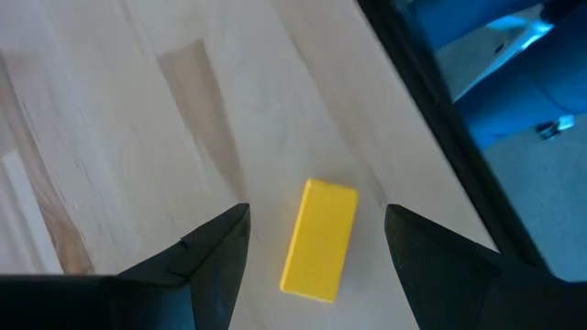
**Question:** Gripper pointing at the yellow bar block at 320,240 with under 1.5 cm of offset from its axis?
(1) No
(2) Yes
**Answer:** 1

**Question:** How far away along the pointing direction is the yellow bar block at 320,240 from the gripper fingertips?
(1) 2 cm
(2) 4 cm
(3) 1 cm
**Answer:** 2

